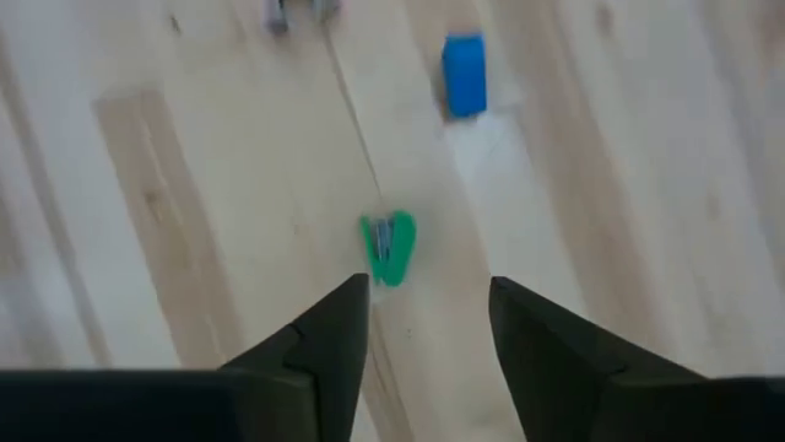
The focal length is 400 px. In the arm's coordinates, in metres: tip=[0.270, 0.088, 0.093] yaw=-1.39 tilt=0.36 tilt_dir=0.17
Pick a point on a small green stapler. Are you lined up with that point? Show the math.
Small green stapler: at (389, 249)
Spot straight below the gripper: (414, 258)
Error right in the image: about -0.013 m
Error up in the image: about 0.004 m
Image right, in the arm's axes = (cos(yaw), sin(yaw)) = (cos(-1.39), sin(-1.39)) = (0.180, -0.984)
Image up, in the arm's axes = (-sin(yaw), cos(yaw)) = (0.984, 0.180)
Move = error right * image right + error up * image up = -0.013 * (0.180, -0.984) + 0.004 * (0.984, 0.180) = (0.002, 0.014) m
New position = tip + move = (0.270, 0.088) + (0.002, 0.014) = (0.272, 0.102) m
Distance to move = sqrt(0.002^2 + 0.014^2) = 0.014 m
Lined up (within 0.02 m)? 0.014 < 0.02, so yes
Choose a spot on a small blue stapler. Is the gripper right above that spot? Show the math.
Small blue stapler: at (464, 74)
Spot straight below the gripper: (414, 258)
Error right in the image: about 0.024 m
Error up in the image: about 0.091 m
Image right, in the arm's axes = (cos(yaw), sin(yaw)) = (cos(-1.39), sin(-1.39)) = (0.180, -0.984)
Image up, in the arm's axes = (-sin(yaw), cos(yaw)) = (0.984, 0.180)
Move = error right * image right + error up * image up = 0.024 * (0.180, -0.984) + 0.091 * (0.984, 0.180) = (0.094, -0.007) m
New position = tip + move = (0.270, 0.088) + (0.094, -0.007) = (0.364, 0.081) m
Distance to move = sqrt(0.094^2 + (-0.007)^2) = 0.094 m
Lined up (within 0.02 m)? 0.094 >= 0.02, so no
